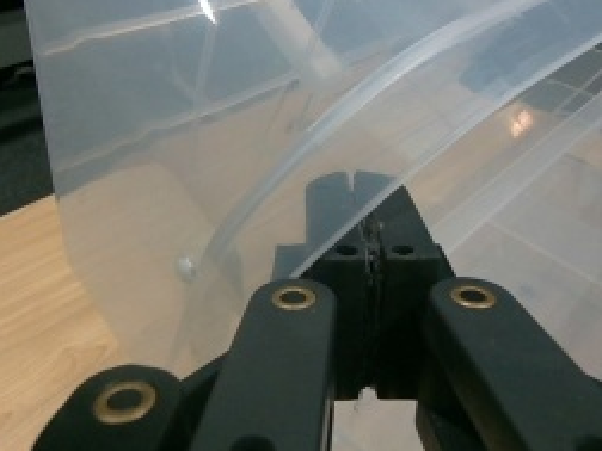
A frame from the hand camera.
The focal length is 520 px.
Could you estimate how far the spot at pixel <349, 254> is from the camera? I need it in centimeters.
approximately 9.3 cm

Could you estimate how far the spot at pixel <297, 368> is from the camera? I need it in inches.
approximately 2.5 in

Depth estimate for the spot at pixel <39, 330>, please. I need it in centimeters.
approximately 36.7 cm

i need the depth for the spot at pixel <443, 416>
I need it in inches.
approximately 3.1 in

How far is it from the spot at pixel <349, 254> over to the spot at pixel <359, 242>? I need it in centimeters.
approximately 0.3 cm

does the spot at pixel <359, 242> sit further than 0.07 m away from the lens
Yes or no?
yes

